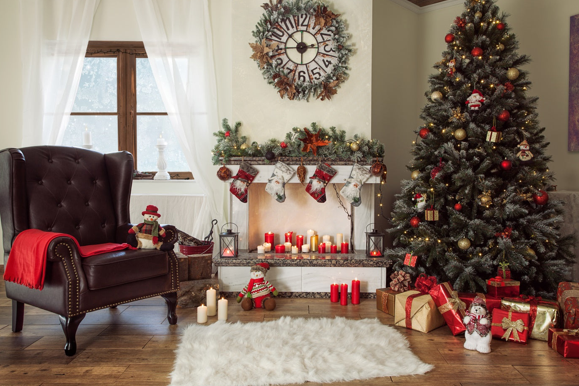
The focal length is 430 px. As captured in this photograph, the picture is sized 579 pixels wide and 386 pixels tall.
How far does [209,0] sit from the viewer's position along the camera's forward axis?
417 cm

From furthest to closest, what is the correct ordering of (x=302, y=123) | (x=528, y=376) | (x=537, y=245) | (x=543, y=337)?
(x=302, y=123)
(x=537, y=245)
(x=543, y=337)
(x=528, y=376)

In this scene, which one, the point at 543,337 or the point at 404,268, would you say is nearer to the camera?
the point at 543,337

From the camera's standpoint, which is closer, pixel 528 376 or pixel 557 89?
pixel 528 376

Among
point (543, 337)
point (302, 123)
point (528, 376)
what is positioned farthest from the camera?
point (302, 123)

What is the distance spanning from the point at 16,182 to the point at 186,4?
2.38 m

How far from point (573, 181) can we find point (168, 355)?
3.65 m

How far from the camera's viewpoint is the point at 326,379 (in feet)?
6.97

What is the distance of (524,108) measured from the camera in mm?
3302

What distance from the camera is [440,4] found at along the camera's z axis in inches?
180

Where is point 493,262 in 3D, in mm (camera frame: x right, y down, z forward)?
(1485, 504, 3149)

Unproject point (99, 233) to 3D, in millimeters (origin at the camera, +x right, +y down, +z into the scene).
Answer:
(-1335, 285, 3069)

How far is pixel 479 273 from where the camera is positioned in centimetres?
333

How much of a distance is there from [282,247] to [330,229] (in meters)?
0.52

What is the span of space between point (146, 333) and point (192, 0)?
3.03 m

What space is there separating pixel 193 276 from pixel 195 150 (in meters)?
1.27

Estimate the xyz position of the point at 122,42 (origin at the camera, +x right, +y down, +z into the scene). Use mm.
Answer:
(-1632, -1467, 4265)

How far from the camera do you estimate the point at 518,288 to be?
2975 mm

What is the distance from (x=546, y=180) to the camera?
10.7 feet

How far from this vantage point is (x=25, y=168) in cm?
274

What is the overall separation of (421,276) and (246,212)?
5.01ft

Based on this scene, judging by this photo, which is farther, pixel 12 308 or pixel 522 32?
pixel 522 32

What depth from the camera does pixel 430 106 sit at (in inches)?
138
